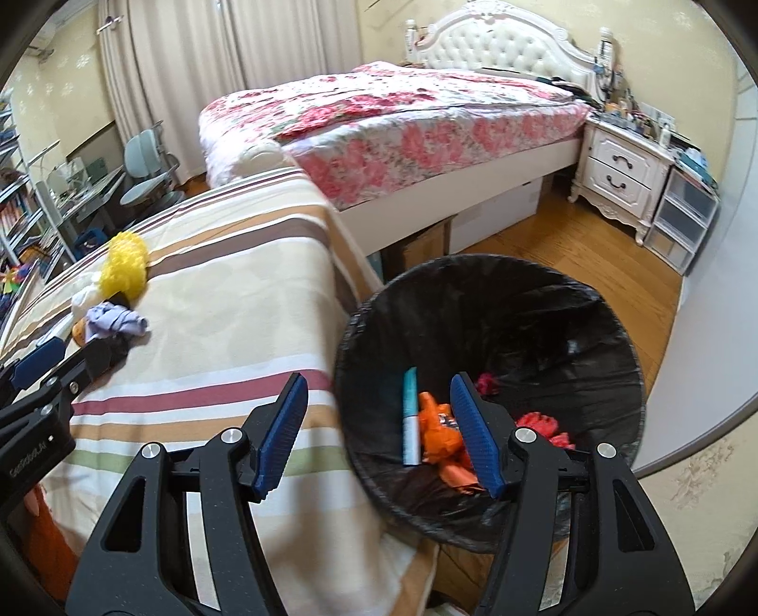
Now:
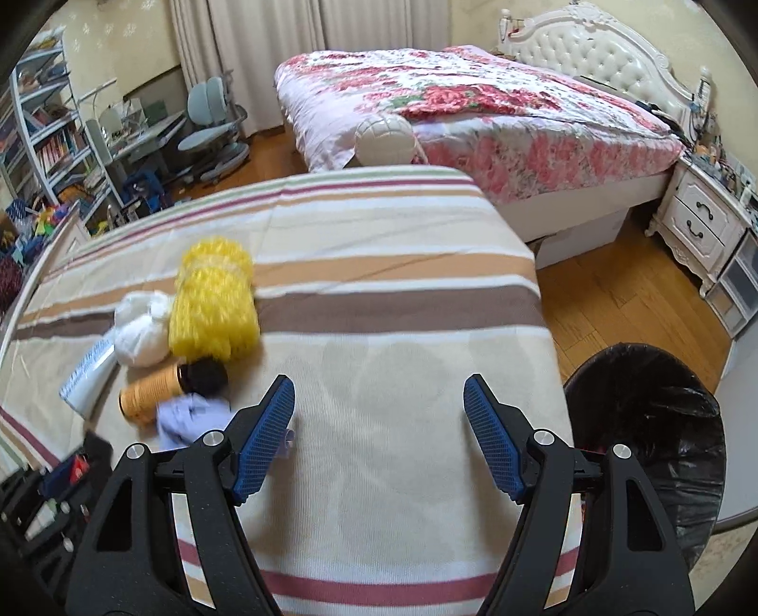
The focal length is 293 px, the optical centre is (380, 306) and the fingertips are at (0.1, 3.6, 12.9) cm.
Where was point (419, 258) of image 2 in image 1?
[238, 222]
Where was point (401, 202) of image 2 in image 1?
[242, 196]
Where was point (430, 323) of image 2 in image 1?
[231, 250]
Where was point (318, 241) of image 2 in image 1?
[188, 230]
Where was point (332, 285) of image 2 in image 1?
[188, 248]
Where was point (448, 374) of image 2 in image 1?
[232, 270]
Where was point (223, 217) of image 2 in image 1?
[141, 234]
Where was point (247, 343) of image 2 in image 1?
[140, 285]
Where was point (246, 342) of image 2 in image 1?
[139, 284]
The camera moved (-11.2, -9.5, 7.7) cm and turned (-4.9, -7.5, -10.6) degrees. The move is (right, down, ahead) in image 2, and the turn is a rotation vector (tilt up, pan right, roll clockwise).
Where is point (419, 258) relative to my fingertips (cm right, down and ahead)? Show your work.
In image 1: (238, 222)
Lens distortion: too large to triangulate
Depth by eye ≈ 18.6 cm
Right of the camera = (x - centre x) × depth / focal length = (419 - 380) × 18.6 / 293 = 2.5 cm
Down from the camera = (y - centre y) × depth / focal length = (258 - 306) × 18.6 / 293 = -3.0 cm
From the fingertips = (right, down, depth) - fingertips = (2.5, -3.0, 18.6) - (0.1, 3.6, 12.9) = (2.4, -6.6, 5.7) cm
Would closing now pinch that exact spot? no
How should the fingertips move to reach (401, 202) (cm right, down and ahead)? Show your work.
In image 1: (242, 196)
Lens distortion: too large to triangulate
Depth by eye ≈ 23.0 cm
Right of the camera ≈ 1.8 cm
Down from the camera ≈ -8.5 cm
From the fingertips = (right, down, depth) - fingertips = (1.8, -8.5, 23.0) - (0.1, 3.6, 12.9) = (1.7, -12.1, 10.1) cm
Would closing now pinch that exact spot? no
